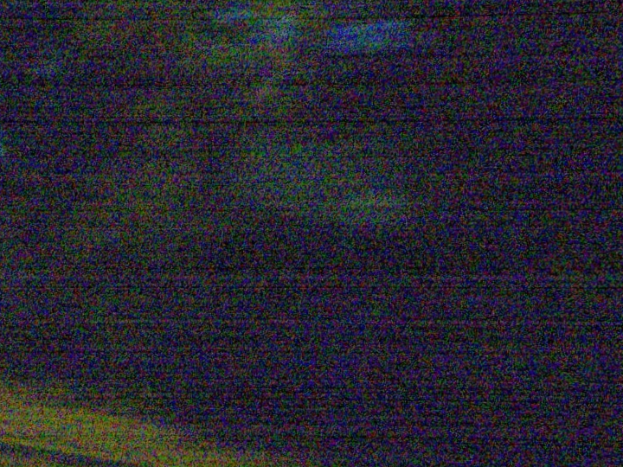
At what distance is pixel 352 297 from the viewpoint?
7511mm

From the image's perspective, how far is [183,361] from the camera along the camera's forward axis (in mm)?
8103

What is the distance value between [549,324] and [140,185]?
4.27 metres

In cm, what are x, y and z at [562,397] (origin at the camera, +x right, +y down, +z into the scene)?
(170, 109, 621)

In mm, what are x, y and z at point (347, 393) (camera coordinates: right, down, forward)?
(276, 1269, 7107)

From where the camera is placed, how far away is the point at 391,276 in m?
6.82

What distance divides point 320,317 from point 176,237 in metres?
1.76

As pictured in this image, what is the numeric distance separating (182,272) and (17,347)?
256cm

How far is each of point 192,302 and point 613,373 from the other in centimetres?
365

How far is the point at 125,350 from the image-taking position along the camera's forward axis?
825 centimetres

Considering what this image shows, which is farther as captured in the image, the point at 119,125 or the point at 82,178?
the point at 119,125

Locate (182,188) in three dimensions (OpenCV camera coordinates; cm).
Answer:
(-133, -45, 865)

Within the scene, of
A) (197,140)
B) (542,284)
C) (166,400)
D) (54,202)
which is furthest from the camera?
(197,140)

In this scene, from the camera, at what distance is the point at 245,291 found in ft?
26.3

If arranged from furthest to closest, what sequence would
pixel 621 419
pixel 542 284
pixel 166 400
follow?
pixel 166 400 > pixel 542 284 > pixel 621 419

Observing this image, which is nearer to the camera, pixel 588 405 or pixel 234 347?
pixel 588 405

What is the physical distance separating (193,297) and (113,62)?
2.75m

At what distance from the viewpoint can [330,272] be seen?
7556 mm

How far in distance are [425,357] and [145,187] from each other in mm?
3189

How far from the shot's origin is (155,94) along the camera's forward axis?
951cm

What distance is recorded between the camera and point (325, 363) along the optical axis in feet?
25.0

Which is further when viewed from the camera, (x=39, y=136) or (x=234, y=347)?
(x=39, y=136)

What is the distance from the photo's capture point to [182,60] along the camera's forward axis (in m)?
9.28
